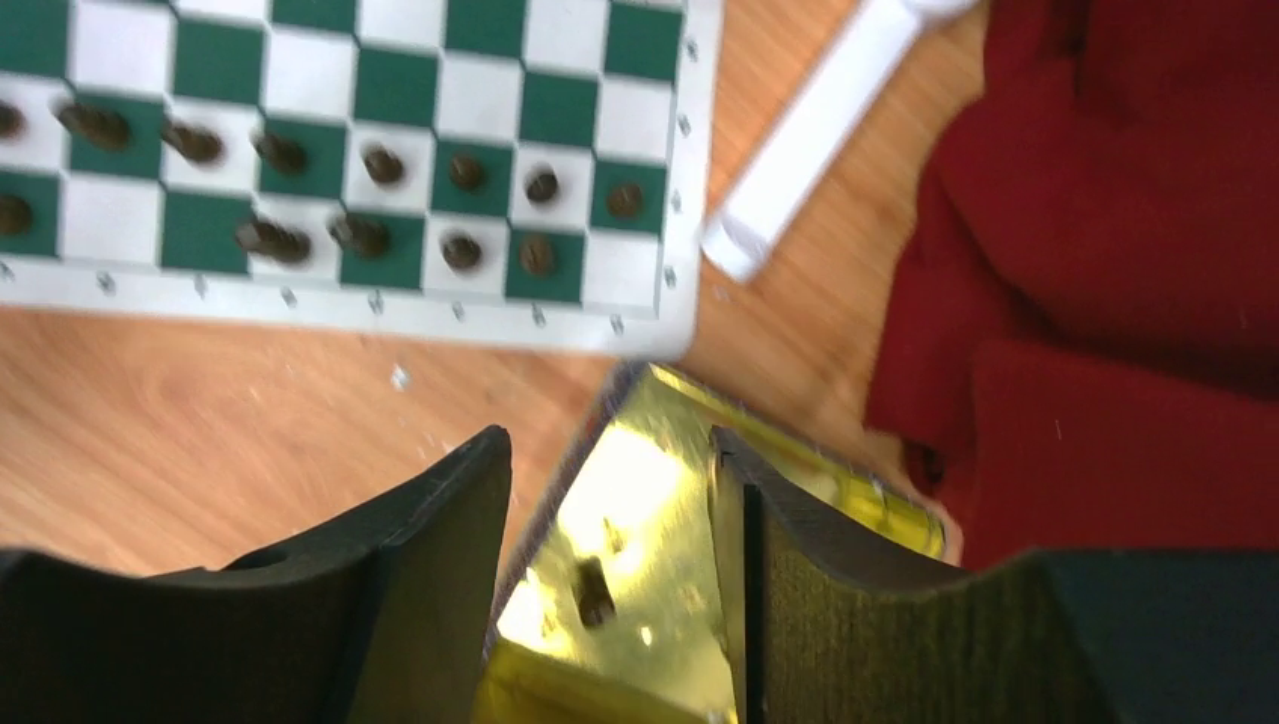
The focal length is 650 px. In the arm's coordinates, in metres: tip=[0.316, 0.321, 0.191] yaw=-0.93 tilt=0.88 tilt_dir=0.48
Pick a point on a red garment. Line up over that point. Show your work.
Red garment: pixel (1077, 370)
Where the gripper would land: (557, 398)
Gap right in the picture ≈ 0.153 m
Gap up in the picture ≈ 0.016 m
Picture right, in the arm's axes = (cos(yaw), sin(yaw)) = (cos(-0.93), sin(-0.93)) = (0.598, -0.802)
Picture up, in the arm's axes = (-sin(yaw), cos(yaw)) = (0.802, 0.598)
Move = gap right × picture right + gap up × picture up = 0.153 × (0.598, -0.802) + 0.016 × (0.802, 0.598) = (0.104, -0.113) m
Target = tip + move = (0.316, 0.321) + (0.104, -0.113) = (0.420, 0.208) m
Distance to move = √(0.104² + (-0.113)²) = 0.154 m
Lined up before the move (within 0.02 m)? 0.154 ≥ 0.02, so no
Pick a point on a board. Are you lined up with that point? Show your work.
Board: pixel (525, 86)
Where the gripper would land: (557, 398)
Gap right in the picture ≈ -0.016 m
Gap up in the picture ≈ 0.147 m
Picture right, in the arm's axes = (cos(yaw), sin(yaw)) = (cos(-0.93), sin(-0.93)) = (0.598, -0.802)
Picture up, in the arm's axes = (-sin(yaw), cos(yaw)) = (0.802, 0.598)
Move = gap right × picture right + gap up × picture up = -0.016 × (0.598, -0.802) + 0.147 × (0.802, 0.598) = (0.108, 0.101) m
Target = tip + move = (0.316, 0.321) + (0.108, 0.101) = (0.424, 0.422) m
Distance to move = √(0.108² + 0.101²) = 0.148 m
Lined up (within 0.02 m)? 0.148 ≥ 0.02, so no
